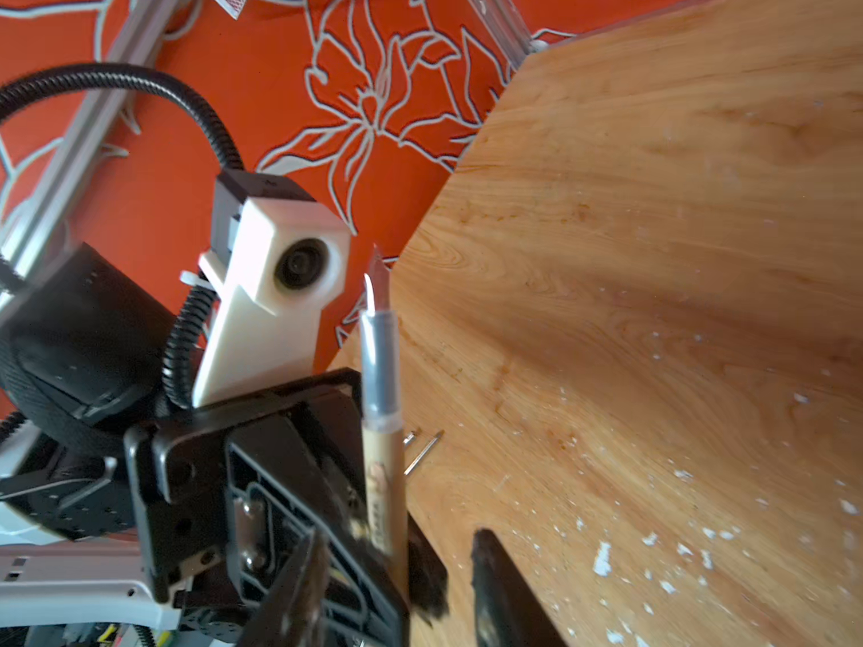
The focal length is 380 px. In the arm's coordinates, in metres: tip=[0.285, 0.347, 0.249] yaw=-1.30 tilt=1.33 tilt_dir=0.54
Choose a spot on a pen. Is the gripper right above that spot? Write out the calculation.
Pen: pixel (384, 426)
Spot straight below the gripper: (697, 634)
Error right in the image: about 0.007 m, after correcting for the viewing angle (in raw pixels, the point is left of the landing spot)
Error up in the image: about 0.026 m
Image right, in the arm's axes = (cos(yaw), sin(yaw)) = (cos(-1.30), sin(-1.30)) = (0.267, -0.964)
Image up, in the arm's axes = (-sin(yaw), cos(yaw)) = (0.964, 0.267)
Move = error right * image right + error up * image up = 0.007 * (0.267, -0.964) + 0.026 * (0.964, 0.267) = (0.027, 0.000) m
New position = tip + move = (0.285, 0.347) + (0.027, 0.000) = (0.312, 0.347) m
Distance to move = sqrt(0.027^2 + 0.000^2) = 0.027 m
Lined up (within 0.02 m)? 0.027 >= 0.02, so no
